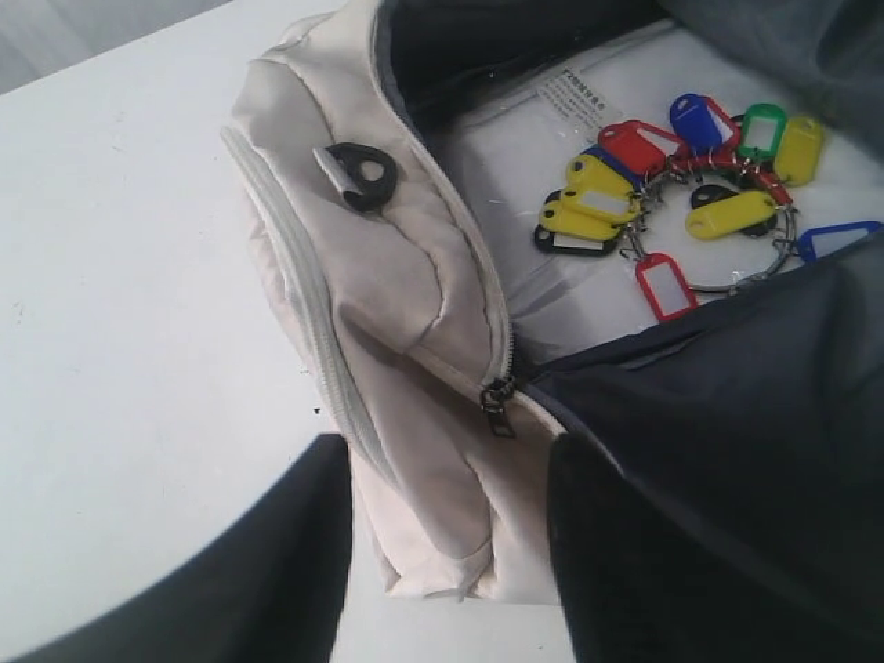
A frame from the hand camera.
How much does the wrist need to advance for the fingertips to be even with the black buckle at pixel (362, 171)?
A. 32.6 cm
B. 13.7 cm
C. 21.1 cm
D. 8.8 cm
C
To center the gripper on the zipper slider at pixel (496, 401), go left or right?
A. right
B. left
A
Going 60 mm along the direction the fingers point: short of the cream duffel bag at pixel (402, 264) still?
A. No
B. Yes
B
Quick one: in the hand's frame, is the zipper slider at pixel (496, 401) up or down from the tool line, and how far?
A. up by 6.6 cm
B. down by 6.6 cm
B
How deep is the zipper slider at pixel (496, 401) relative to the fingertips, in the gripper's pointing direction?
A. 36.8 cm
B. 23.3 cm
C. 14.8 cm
C
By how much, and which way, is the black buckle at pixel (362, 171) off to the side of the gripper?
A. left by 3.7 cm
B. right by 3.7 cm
A
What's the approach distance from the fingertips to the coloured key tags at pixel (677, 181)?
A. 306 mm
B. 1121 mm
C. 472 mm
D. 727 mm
A
